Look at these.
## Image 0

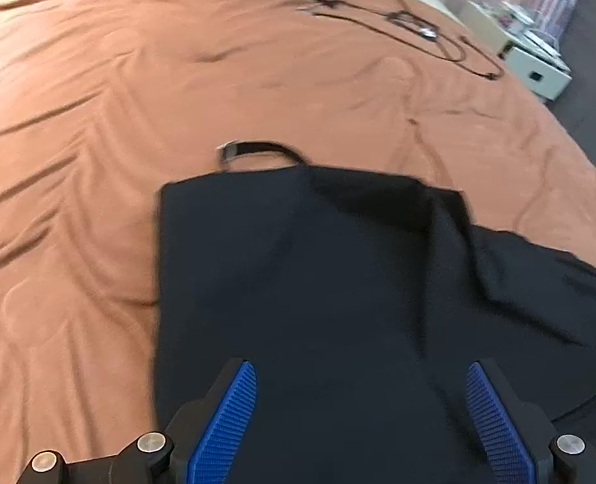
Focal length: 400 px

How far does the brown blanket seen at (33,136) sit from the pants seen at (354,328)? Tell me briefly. About 13.3 inches, straight-line.
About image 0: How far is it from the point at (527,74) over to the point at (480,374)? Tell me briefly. Estimated: 62.0 inches.
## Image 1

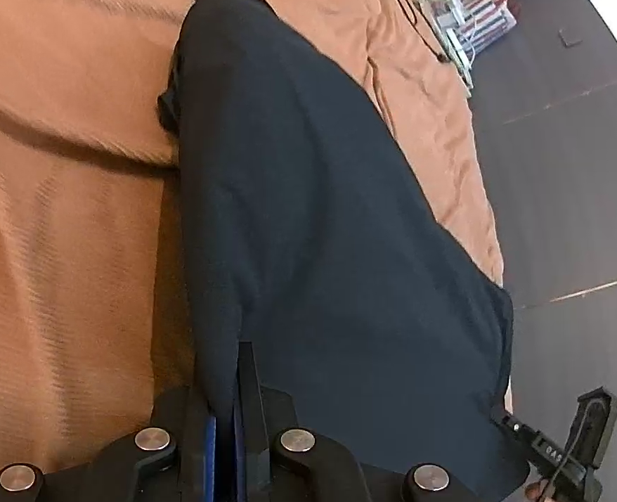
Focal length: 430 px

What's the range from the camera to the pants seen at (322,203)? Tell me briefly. 6.3 inches or so.
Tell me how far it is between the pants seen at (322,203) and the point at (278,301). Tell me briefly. Estimated: 1.6 inches.
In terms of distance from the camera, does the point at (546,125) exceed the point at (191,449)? yes
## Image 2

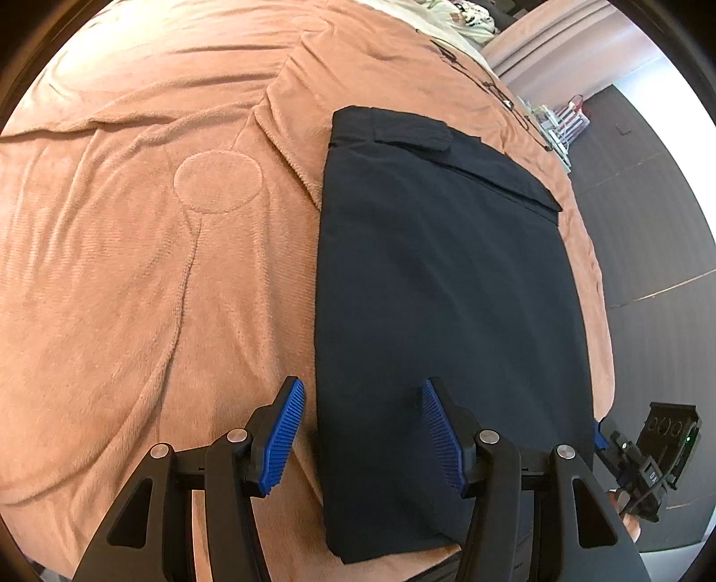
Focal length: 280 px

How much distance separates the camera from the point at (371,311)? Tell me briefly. 5.0 inches from the camera.
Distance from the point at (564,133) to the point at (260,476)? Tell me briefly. 71.7 inches or so.
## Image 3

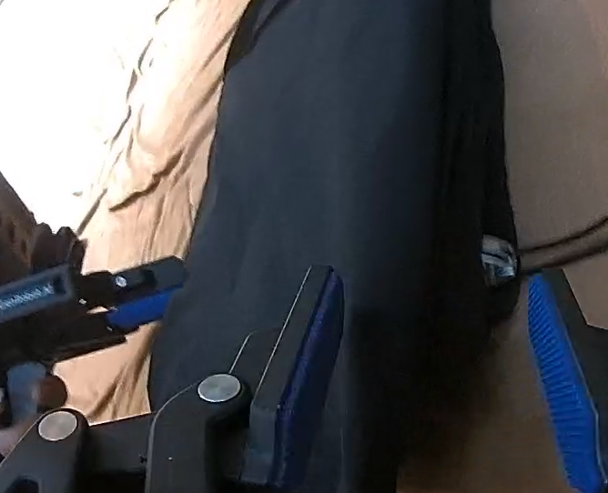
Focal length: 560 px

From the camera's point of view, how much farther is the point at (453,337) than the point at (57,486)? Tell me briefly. About 4.1 inches.
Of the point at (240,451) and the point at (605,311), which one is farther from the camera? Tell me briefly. The farther one is the point at (605,311).
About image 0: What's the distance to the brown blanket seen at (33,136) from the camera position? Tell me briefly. Roughly 12.1 inches from the viewpoint.
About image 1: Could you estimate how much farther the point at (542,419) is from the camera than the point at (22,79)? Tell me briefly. Something like 43.2 inches.
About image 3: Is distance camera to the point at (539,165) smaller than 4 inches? no
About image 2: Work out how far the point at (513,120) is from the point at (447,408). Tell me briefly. It's about 26.1 inches.
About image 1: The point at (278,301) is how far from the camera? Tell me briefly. Estimated at 5.5 inches.
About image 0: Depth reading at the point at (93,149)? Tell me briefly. Approximately 12.4 inches.
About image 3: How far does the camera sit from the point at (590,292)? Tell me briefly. The depth is 6.1 inches.
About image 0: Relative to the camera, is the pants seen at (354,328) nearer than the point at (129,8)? yes
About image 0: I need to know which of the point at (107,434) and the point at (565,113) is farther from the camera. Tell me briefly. The point at (565,113).
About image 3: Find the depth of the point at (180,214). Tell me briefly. I'd estimate 18.0 inches.
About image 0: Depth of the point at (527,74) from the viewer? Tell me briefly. 49.0 inches.
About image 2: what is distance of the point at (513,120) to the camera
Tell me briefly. Roughly 17.4 inches from the viewpoint.
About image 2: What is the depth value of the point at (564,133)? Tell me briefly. Depth: 38.8 inches.
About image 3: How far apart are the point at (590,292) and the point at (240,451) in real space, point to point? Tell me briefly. Around 4.9 inches.
